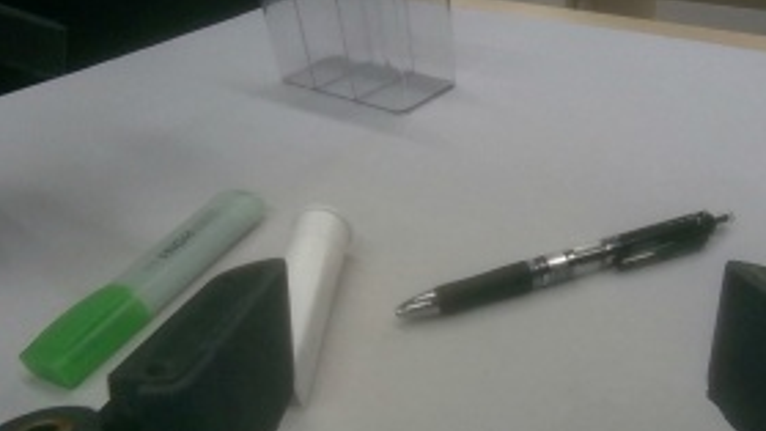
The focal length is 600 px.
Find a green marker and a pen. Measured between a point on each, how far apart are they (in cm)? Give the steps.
Green marker: at (94, 328), depth ≈ 22.3 cm
Pen: at (652, 245), depth ≈ 24.6 cm
Gap in the image plane ≈ 21.9 cm
Depth gap = 24.6 - 22.3 = 2.3 cm
Total distance = sqrt(gap in the image plane^2 + depth gap^2) = sqrt(21.9^2 + 2.3^2) = 22.0 cm
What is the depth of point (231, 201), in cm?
28.4
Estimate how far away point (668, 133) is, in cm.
33.5
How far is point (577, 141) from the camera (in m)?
0.34
